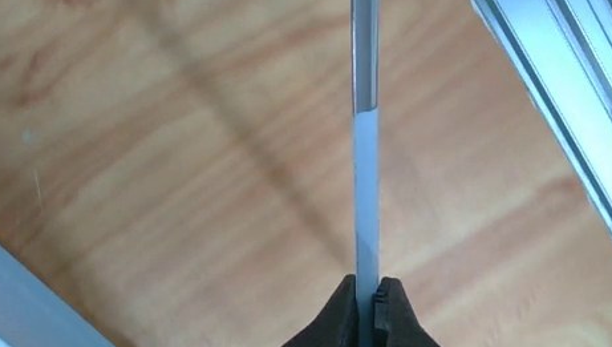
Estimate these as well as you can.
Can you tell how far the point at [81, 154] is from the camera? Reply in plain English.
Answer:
The distance between the lens and the point at [81, 154] is 257 millimetres.
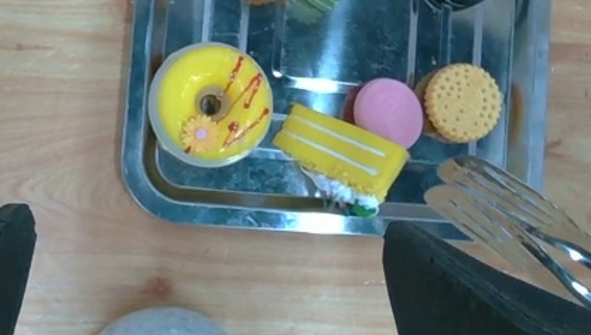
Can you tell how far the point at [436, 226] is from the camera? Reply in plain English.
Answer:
The distance between the lens and the point at [436, 226] is 386 millimetres.
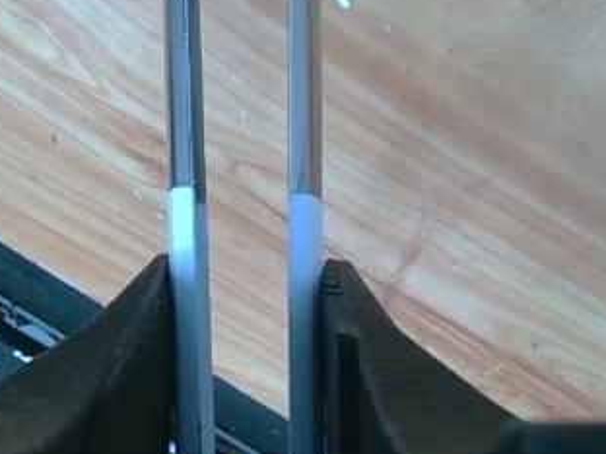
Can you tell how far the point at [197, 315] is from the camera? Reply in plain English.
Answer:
The distance between the lens and the point at [197, 315] is 132 millimetres.
